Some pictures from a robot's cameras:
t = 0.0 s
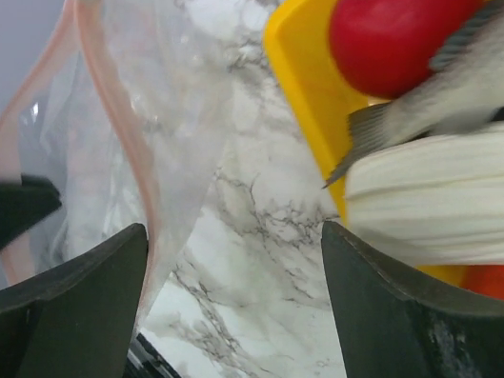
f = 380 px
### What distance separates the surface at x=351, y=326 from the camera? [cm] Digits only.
10.9

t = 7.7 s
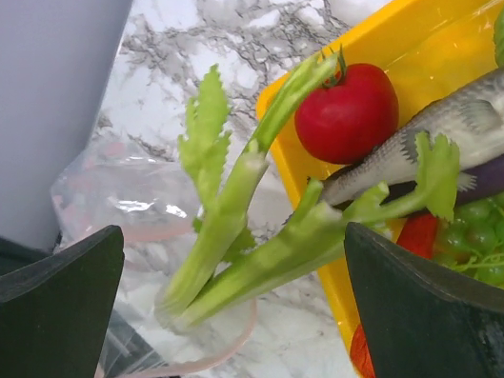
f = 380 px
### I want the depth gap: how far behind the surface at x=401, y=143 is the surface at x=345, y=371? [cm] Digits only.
11.1

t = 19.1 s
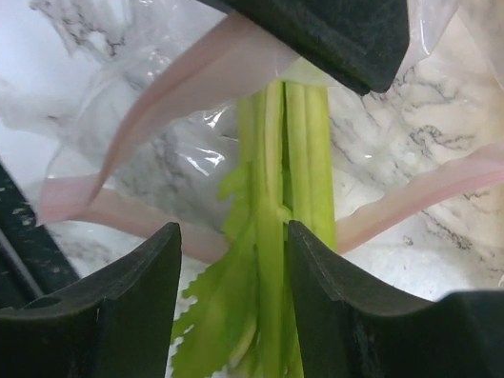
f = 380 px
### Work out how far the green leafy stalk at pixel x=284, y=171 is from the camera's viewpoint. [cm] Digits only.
17.1

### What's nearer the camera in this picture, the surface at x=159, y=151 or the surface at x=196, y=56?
surface at x=196, y=56

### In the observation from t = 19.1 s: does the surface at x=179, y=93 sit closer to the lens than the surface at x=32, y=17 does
Yes

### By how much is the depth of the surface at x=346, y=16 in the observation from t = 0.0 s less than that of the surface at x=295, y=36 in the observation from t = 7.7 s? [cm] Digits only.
19.7

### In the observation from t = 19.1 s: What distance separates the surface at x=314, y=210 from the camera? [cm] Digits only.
16.5

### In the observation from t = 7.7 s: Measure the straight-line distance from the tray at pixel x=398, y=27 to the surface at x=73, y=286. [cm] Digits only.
28.0

